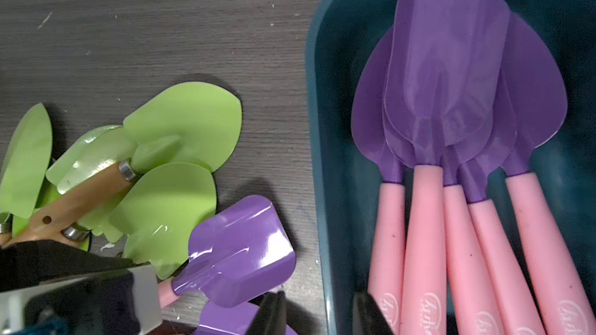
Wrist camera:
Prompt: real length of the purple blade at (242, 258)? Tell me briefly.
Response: around 9.9 centimetres

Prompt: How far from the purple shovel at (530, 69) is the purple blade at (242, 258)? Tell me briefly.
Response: Roughly 23.1 centimetres in a straight line.

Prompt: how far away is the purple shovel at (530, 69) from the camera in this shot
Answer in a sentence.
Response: The purple shovel at (530, 69) sits about 17.5 centimetres away.

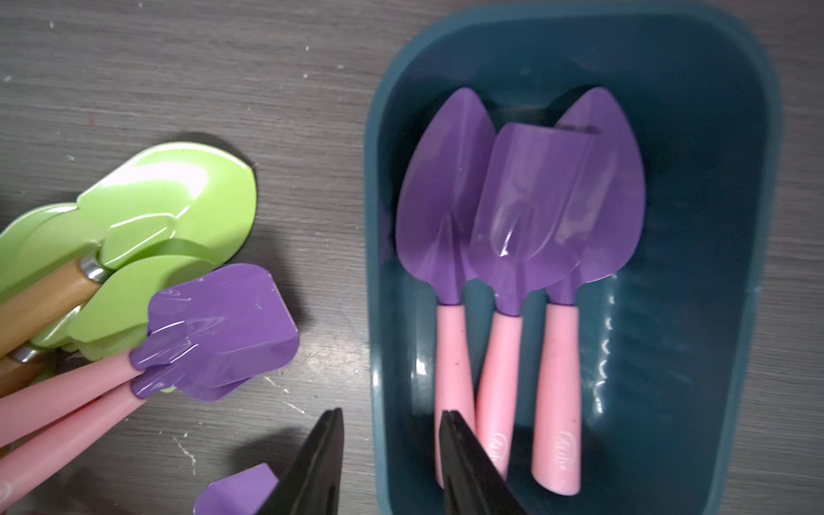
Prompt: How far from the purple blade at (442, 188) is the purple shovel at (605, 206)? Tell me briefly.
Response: Roughly 8.9 centimetres in a straight line.

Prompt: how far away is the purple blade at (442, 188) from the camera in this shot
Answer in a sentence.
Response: The purple blade at (442, 188) sits about 14.6 centimetres away.

